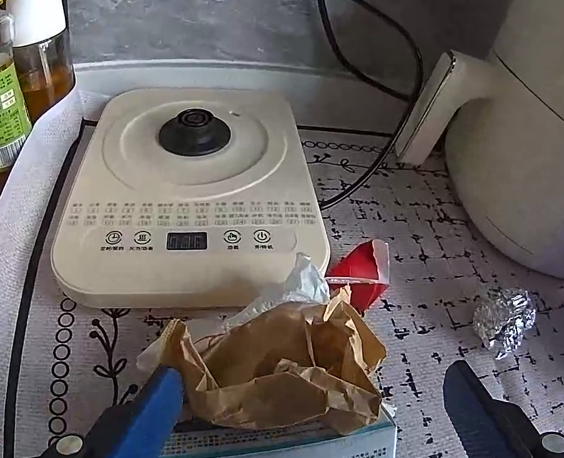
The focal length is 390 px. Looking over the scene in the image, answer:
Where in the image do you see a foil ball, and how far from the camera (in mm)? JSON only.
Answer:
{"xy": [504, 317], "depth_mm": 205}

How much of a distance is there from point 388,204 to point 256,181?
0.393 feet

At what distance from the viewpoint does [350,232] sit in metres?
0.285

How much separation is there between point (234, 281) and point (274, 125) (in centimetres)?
16.0

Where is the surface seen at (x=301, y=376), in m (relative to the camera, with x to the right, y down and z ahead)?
(0.006, 0.044, 0.110)

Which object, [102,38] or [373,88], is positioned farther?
[373,88]

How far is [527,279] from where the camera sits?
28.4cm

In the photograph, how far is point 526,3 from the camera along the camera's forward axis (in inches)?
8.98

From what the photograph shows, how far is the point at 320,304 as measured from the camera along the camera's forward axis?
152 mm

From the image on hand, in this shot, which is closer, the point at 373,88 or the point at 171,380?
the point at 171,380

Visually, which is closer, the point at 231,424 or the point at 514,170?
the point at 231,424

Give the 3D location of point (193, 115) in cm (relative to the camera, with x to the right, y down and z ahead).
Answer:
(-6.9, -8.8, 28.3)

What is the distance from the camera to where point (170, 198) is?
0.242 meters

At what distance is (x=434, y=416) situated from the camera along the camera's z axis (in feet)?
0.634

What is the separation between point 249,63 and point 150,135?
0.129m

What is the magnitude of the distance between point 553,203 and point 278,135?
0.731ft

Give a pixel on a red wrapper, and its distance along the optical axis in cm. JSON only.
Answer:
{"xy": [364, 274], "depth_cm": 24.8}

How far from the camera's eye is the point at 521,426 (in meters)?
0.068

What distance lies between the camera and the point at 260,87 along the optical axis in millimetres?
356
